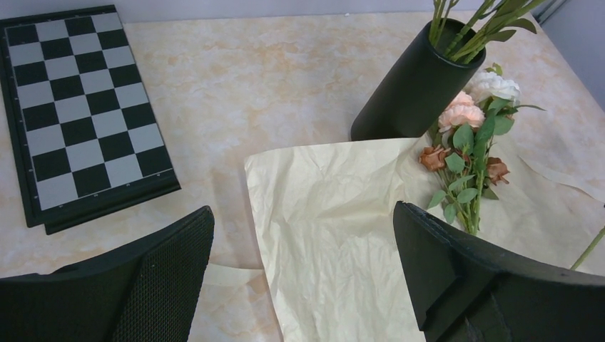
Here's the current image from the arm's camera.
Left or right: which way must the jaws travel to line up with the paper near column 326, row 189?
With the gripper as reference, the paper near column 326, row 189 sits to the right.

Left or right: which way must the jaws travel to line up with the bouquet near column 477, row 117?
With the gripper as reference, the bouquet near column 477, row 117 sits to the right.

Would moving the gripper 220 mm in its pointing direction leave it still before the paper near column 326, row 189? True or false?
false

